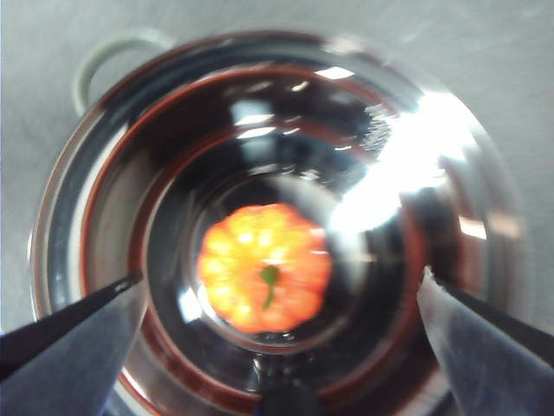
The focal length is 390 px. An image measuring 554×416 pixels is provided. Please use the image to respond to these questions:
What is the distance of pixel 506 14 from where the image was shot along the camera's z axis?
0.377m

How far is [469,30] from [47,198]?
38.1cm

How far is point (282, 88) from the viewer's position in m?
0.229

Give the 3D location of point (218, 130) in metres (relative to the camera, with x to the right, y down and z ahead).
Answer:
(-0.043, -0.051, 0.259)

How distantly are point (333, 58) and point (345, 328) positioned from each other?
0.177m

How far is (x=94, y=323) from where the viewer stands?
0.307 ft

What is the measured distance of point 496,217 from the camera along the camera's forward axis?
19.7 centimetres

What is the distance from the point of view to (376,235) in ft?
0.936

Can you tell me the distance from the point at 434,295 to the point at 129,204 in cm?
18.7

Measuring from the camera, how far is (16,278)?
1.035ft

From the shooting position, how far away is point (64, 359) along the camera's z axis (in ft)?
0.263

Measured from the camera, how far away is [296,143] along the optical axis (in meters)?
0.274

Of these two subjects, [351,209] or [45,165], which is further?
[45,165]

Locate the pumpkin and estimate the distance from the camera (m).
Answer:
(264,268), 0.217 m

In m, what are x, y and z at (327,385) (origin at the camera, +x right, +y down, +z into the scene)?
(0.027, 0.111, 0.244)

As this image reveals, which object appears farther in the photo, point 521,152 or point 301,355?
point 521,152

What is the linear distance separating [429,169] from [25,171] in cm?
32.4

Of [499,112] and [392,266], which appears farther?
[499,112]
